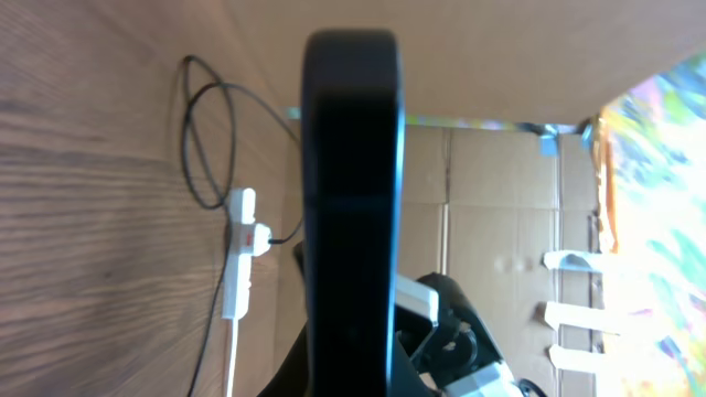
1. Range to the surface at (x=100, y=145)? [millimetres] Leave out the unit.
280
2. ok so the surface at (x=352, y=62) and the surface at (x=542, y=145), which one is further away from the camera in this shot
surface at (x=542, y=145)
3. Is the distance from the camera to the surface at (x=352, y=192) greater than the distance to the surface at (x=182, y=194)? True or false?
False.
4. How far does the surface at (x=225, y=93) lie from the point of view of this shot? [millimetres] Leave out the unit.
531
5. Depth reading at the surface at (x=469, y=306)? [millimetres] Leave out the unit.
290
